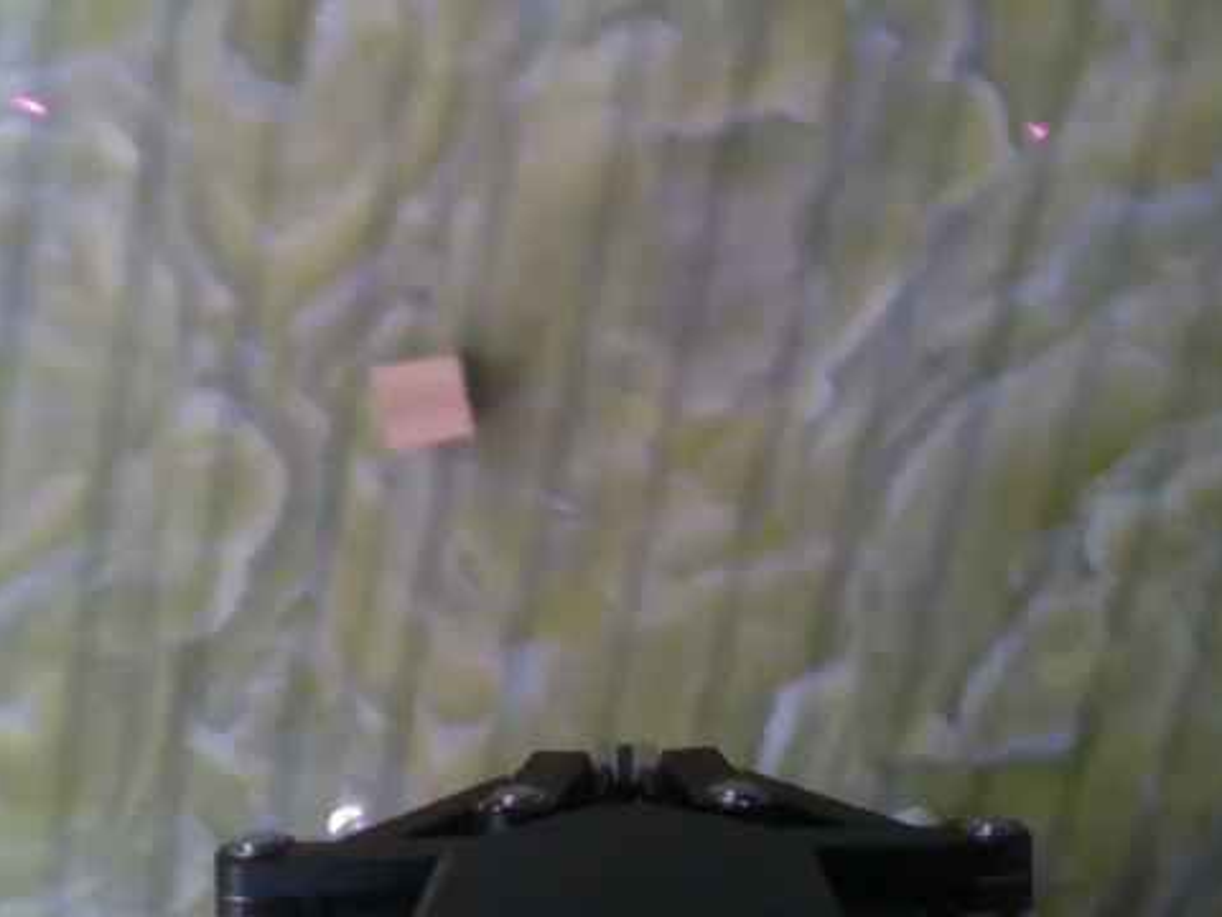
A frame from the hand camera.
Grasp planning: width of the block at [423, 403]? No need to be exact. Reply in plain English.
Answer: The width across the block at [423, 403] works out to 3 cm.
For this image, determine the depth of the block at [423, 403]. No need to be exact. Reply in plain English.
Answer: Relative to the camera, the block at [423, 403] sits at a depth of 41 cm.
